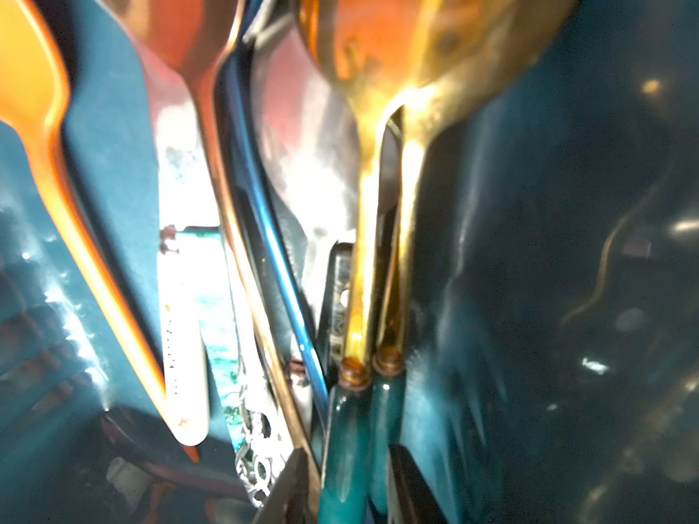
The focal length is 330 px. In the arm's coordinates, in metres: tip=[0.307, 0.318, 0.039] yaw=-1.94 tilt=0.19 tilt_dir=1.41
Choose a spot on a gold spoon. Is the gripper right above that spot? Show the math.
Gold spoon: pixel (341, 475)
Going straight down, the gripper lands at: (348, 467)
Offset right in the image ≈ -0.003 m
Offset up in the image ≈ 0.001 m
Image right, in the arm's axes = (cos(yaw), sin(yaw)) = (cos(-1.94), sin(-1.94)) = (-0.361, -0.933)
Image up, in the arm's axes = (-sin(yaw), cos(yaw)) = (0.933, -0.361)
Move = offset right · image right + offset up · image up = -0.003 · (-0.361, -0.933) + 0.001 · (0.933, -0.361) = (0.002, 0.002) m
Target = tip + move = (0.307, 0.318) + (0.002, 0.002) = (0.309, 0.320) m
Length of the move = √(0.002² + 0.002²) = 0.003 m
Lined up (within 0.02 m)? 0.003 < 0.02, so yes
